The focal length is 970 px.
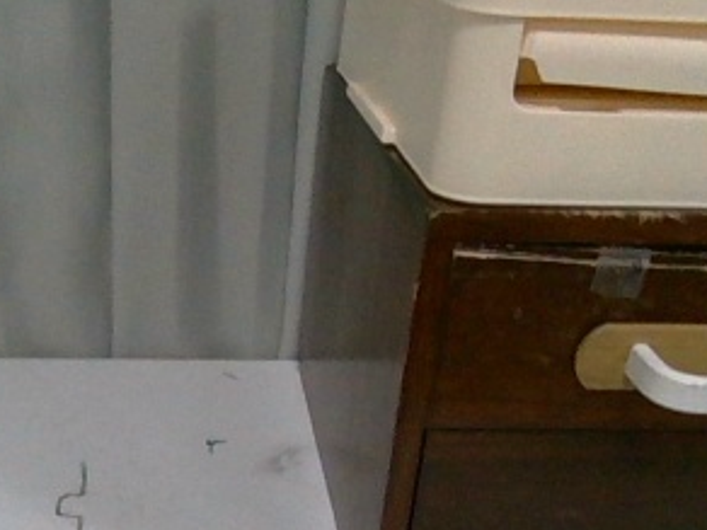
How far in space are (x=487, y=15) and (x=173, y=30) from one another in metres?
0.289

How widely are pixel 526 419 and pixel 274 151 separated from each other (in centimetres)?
29.7

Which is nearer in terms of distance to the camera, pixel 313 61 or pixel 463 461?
pixel 463 461

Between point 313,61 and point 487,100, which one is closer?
point 487,100

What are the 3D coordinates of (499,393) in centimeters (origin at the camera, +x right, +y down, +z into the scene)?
(5.8, 5.2, 40.1)

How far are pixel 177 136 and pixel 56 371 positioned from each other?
18.6cm

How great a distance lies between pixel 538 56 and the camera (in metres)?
0.363

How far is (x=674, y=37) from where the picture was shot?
371mm

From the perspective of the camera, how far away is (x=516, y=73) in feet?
1.234

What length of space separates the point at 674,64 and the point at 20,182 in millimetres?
412

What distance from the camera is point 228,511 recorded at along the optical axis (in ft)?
1.755

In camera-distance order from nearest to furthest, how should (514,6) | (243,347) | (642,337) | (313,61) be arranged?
(514,6)
(642,337)
(313,61)
(243,347)

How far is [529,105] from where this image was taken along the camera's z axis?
37.0 cm

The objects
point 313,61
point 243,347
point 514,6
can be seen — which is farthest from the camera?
point 243,347

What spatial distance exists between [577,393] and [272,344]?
329 millimetres

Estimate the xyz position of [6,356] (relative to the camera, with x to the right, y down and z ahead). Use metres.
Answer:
(-0.250, 0.064, 0.670)

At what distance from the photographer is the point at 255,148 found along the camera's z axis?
639 millimetres

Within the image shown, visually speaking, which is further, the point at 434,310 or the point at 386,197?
the point at 386,197

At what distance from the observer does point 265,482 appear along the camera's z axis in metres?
0.567

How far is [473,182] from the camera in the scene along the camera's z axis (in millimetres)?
374

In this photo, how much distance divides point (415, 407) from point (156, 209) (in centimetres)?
30.3

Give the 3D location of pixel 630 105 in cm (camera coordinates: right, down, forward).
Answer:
(9.8, -5.6, 37.7)

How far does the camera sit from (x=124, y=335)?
0.676 m
